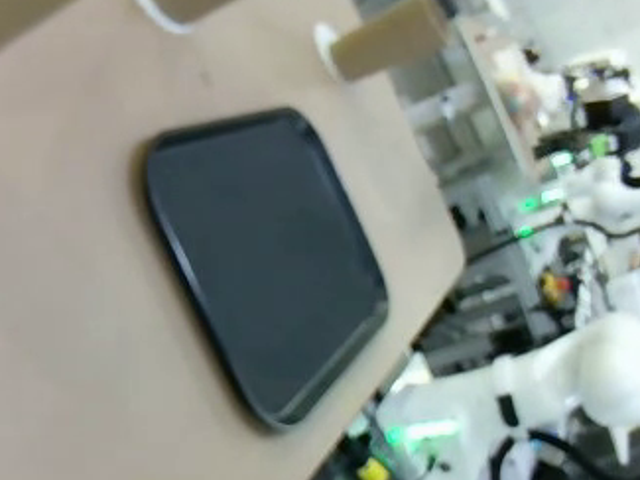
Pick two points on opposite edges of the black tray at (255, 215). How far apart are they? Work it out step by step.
Actual size ≈ 26.2 cm
Edge pixels: (210, 125), (333, 381)
Size in pixels = sqrt((333 - 210)^2 + (381 - 125)^2) = 284 px
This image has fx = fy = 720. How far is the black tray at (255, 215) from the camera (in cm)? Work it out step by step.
Depth = focal length * actual size / size in pixels = 720 * 26.2 / 284 = 66.4 cm
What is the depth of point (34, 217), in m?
0.434
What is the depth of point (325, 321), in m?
0.702
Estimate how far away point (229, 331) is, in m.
0.566
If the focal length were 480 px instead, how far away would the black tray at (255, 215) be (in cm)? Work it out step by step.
Depth = focal length * actual size / size in pixels = 480 * 26.2 / 284 = 44.3 cm
